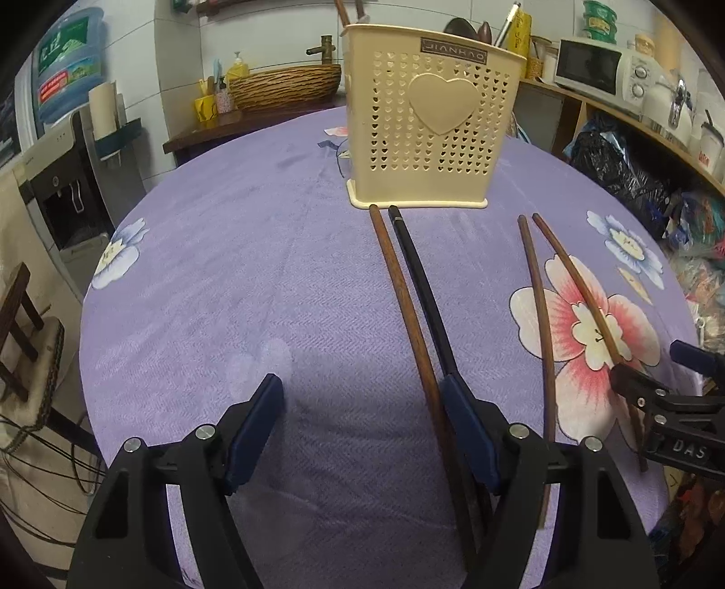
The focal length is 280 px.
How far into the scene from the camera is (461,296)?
0.163m

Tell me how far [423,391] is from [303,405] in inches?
2.18

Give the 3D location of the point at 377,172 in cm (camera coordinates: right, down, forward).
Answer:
(1.1, -10.5, 20.4)

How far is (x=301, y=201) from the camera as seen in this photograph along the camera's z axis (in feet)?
0.766

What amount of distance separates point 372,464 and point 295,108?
868 mm

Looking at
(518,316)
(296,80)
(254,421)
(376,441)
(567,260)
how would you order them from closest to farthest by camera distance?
(254,421), (376,441), (518,316), (567,260), (296,80)

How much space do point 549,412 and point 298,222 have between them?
0.214m

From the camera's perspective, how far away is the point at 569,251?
20.4 cm

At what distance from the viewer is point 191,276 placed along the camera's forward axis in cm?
17.1

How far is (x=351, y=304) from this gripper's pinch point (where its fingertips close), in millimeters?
44

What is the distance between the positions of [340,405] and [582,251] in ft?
0.848

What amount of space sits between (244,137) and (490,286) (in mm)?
494

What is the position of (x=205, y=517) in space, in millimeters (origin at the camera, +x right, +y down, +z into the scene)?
(-34, 46, 39)

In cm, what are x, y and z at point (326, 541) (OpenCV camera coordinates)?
(-1.4, 9.1, 7.7)

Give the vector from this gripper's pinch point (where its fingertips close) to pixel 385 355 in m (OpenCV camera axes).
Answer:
(0.011, -0.010, 0.005)

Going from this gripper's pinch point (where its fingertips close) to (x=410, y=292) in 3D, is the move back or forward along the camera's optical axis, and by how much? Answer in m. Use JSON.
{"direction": "forward", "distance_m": 0.033}

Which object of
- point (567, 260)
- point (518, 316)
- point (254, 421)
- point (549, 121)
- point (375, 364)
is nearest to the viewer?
point (254, 421)

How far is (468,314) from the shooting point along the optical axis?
154mm

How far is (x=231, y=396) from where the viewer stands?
0.117 metres

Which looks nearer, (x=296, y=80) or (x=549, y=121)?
(x=296, y=80)

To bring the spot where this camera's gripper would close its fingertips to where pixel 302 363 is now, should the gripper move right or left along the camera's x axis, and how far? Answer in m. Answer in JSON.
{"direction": "left", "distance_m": 0.030}

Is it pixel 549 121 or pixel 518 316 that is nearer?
pixel 518 316

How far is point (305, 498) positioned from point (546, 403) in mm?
122

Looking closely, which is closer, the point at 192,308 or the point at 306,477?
the point at 306,477

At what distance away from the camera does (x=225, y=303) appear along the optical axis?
155 millimetres

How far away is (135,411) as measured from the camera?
0.103 metres

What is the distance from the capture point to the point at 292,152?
0.326 m
